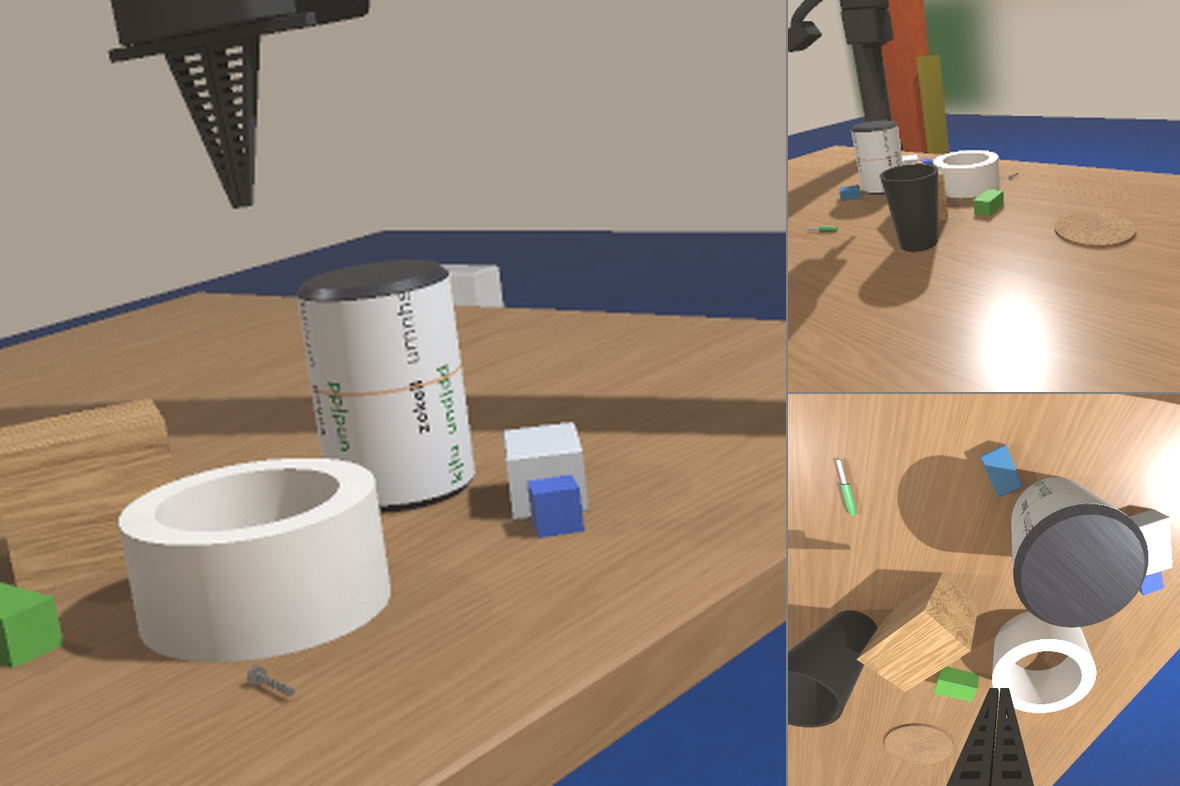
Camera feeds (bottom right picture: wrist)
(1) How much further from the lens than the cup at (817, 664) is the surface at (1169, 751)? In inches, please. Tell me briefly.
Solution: Close to 55.6 in.
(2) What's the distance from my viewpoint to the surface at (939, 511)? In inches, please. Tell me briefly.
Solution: 9.3 in or so.
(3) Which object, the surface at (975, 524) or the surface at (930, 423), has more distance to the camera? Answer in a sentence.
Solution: The surface at (975, 524) is deeper.
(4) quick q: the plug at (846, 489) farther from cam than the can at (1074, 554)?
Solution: yes
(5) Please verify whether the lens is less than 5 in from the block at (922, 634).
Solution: no
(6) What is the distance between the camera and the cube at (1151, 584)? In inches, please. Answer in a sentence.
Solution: The camera is 9.0 in from the cube at (1151, 584).
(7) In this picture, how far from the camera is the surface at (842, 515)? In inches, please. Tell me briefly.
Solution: About 9.7 in from the camera.
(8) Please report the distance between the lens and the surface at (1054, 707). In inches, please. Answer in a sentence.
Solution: It's about 11.1 in away.
